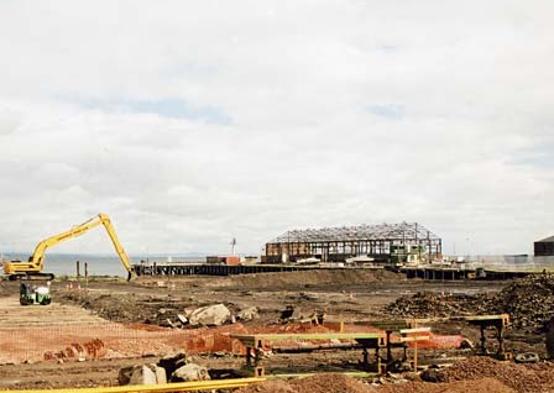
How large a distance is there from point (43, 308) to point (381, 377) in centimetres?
2976

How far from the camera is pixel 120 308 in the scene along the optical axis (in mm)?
38657

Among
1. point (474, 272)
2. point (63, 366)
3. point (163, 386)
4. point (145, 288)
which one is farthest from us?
point (474, 272)

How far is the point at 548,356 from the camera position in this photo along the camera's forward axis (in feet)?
60.8

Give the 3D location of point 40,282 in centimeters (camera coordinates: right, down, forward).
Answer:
(-2470, 897, 6896)

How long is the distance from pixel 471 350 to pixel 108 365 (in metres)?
11.4

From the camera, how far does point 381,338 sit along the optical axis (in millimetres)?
16744

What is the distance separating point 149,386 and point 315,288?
53.9 meters

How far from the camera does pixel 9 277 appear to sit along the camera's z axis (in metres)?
70.1

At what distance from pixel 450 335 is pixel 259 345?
1388cm

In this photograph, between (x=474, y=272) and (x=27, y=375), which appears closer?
(x=27, y=375)

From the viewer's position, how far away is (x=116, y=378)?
15889 millimetres

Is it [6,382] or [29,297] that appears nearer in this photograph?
[6,382]

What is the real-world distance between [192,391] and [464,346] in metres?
12.6

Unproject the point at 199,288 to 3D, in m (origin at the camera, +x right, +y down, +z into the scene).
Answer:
(-7.43, 8.87, 64.35)

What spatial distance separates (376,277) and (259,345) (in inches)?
2579

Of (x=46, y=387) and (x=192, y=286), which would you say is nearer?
(x=46, y=387)

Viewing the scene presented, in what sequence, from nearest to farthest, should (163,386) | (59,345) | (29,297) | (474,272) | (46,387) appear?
1. (163,386)
2. (46,387)
3. (59,345)
4. (29,297)
5. (474,272)

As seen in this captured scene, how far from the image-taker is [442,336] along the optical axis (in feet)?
81.4

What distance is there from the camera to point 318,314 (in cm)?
3233

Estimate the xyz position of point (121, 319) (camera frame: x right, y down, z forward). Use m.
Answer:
(-8.00, 6.35, 34.25)

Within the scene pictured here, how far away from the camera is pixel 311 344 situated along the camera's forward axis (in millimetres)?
22767

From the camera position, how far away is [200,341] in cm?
2268
